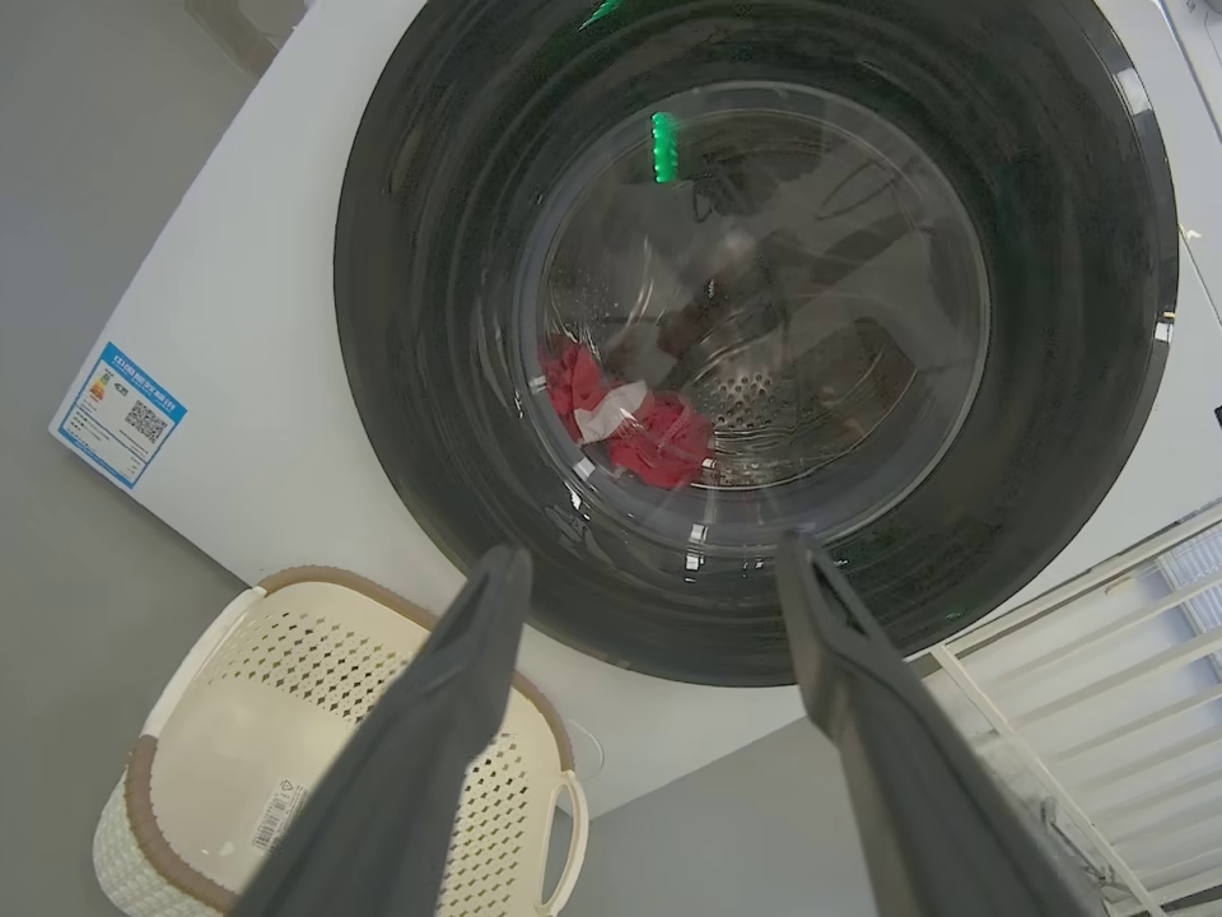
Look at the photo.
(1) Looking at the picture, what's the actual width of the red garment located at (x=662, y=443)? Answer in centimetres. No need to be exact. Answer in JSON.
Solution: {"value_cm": 7}
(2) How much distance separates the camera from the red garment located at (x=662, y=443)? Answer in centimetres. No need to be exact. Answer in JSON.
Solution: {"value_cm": 50}
